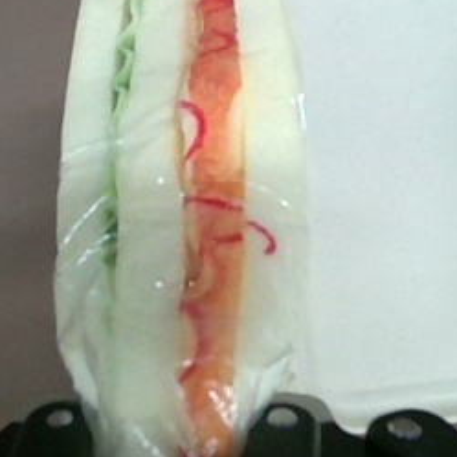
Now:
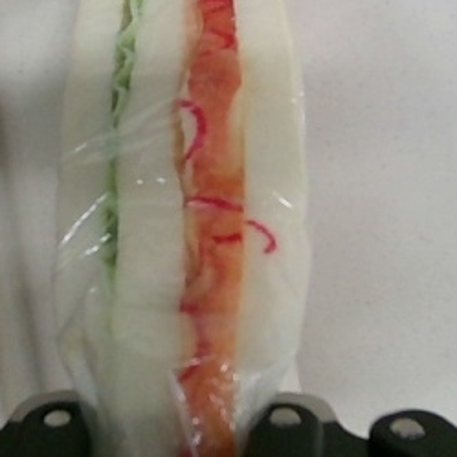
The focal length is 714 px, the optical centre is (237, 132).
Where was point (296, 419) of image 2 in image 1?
on the gripper
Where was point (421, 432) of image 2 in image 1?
on the gripper
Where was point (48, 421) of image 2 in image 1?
on the gripper
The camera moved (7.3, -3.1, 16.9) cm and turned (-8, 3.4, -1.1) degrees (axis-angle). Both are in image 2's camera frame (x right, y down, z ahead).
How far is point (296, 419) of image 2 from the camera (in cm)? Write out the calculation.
In image 1: it moves with the camera, so can't triangulate
Depth by eye ≈ 11.6 cm
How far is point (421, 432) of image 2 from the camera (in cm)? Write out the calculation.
In image 1: it moves with the camera, so can't triangulate
Depth by eye ≈ 11.0 cm
